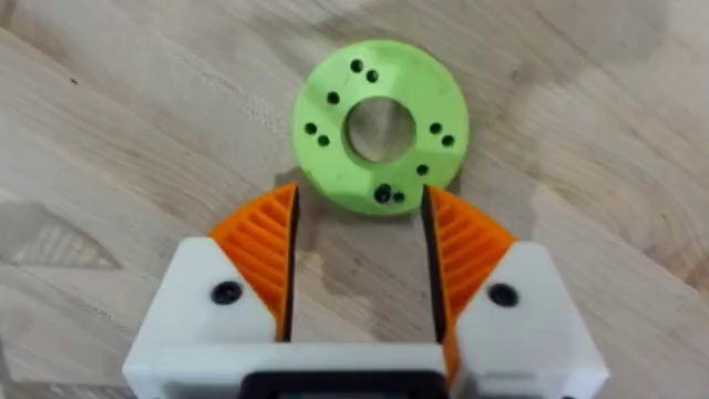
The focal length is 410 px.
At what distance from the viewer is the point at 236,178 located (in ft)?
0.788

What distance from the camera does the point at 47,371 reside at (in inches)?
11.27

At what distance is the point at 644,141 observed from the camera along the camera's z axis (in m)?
0.219

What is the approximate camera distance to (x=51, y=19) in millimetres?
224

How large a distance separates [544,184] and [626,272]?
0.243 ft

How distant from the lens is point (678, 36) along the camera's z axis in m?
0.205

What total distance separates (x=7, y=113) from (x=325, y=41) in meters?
0.195

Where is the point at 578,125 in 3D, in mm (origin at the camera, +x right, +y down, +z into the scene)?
(119, -37, 219)

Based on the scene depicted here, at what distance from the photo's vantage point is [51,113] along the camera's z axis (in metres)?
0.238

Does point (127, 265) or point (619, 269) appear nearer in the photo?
point (619, 269)

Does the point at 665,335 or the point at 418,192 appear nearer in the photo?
the point at 418,192

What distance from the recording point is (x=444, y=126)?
204mm

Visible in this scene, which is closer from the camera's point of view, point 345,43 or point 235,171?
point 345,43

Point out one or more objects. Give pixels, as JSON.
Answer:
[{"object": "flat green ring", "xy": [381, 125]}]

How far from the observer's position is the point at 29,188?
252mm

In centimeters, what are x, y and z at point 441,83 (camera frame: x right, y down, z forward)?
(4.1, -5.4, 20.0)

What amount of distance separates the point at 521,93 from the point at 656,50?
0.226ft

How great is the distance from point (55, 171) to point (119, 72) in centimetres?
7.6
